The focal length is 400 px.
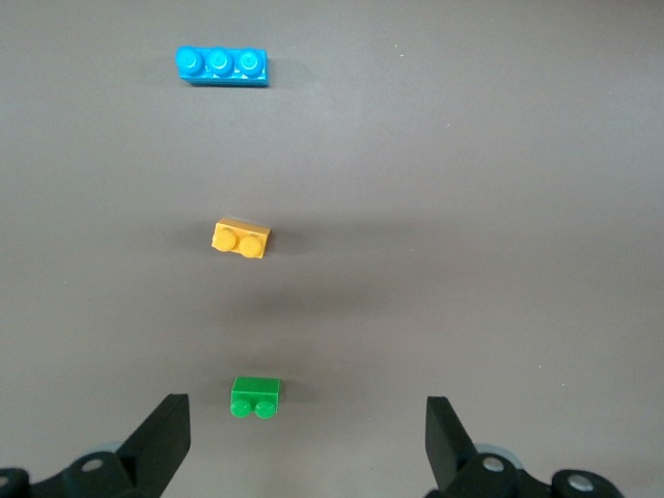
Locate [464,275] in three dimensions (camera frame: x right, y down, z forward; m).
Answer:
(0.179, 0.030, 0.557)

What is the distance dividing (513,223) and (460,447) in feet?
1.577

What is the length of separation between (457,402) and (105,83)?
25.08 inches

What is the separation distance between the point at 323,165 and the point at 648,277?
49.6cm

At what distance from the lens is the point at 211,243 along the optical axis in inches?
20.55

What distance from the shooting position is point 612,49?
1.629 feet

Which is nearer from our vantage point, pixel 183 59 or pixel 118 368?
pixel 183 59

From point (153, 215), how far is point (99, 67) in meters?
0.178

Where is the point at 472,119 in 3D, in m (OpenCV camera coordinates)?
(0.174, -0.169, 0.506)

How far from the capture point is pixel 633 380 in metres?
0.619

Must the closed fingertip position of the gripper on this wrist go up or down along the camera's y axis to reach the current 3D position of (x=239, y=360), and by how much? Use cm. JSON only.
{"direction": "down", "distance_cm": 8.9}

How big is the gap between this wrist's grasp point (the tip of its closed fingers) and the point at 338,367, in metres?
0.428

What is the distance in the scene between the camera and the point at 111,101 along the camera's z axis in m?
0.472

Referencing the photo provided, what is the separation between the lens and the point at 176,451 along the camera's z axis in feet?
0.492

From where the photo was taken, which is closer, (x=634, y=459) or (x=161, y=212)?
(x=161, y=212)

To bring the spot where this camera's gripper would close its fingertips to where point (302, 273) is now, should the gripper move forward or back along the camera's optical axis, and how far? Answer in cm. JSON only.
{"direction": "forward", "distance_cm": 37.6}

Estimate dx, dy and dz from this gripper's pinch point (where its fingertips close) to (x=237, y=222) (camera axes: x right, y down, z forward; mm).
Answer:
(-113, -101, 342)

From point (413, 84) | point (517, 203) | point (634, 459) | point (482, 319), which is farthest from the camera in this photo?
point (634, 459)

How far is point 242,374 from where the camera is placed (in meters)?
0.572

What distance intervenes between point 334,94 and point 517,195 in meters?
0.273

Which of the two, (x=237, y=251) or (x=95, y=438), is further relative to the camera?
(x=95, y=438)

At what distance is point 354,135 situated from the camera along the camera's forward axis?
1.644 feet

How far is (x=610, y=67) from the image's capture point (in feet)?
1.646

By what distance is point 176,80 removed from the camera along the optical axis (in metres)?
0.472

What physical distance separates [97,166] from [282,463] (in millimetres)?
495

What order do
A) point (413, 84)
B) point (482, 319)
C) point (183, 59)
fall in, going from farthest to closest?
1. point (482, 319)
2. point (413, 84)
3. point (183, 59)

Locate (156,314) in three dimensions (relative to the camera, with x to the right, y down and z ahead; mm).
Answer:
(-242, 83, 541)
